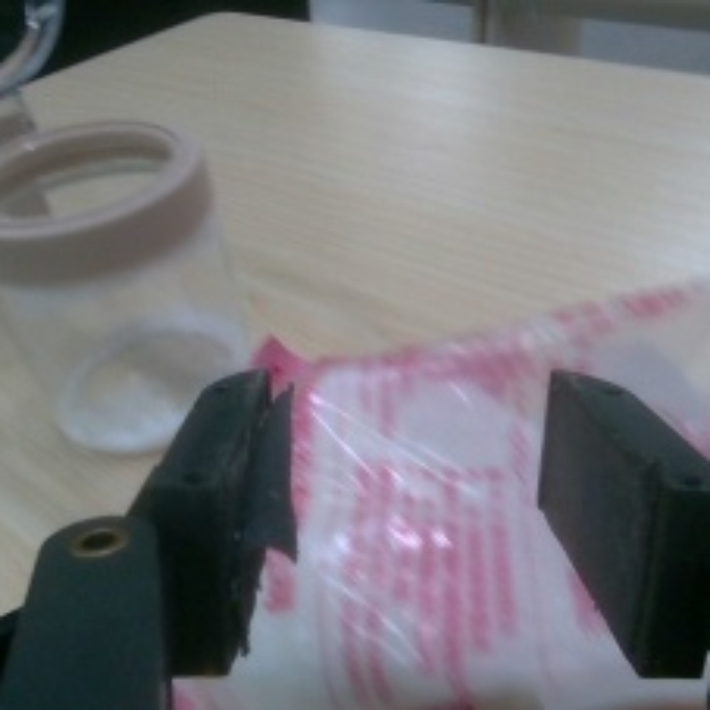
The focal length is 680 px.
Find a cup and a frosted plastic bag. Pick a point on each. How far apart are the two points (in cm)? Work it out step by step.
Cup: pixel (82, 217), depth ≈ 18.2 cm
Frosted plastic bag: pixel (426, 617), depth ≈ 13.3 cm
Offset in the image plane ≈ 12.5 cm
Depth offset = 18.2 − 13.3 = 4.9 cm
Straight-line distance = √(offset in the image plane² + depth offset²) = √(12.5² + 4.9²) = 13.4 cm
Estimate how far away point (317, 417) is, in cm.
16.8
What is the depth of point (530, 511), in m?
0.151
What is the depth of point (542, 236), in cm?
32.6
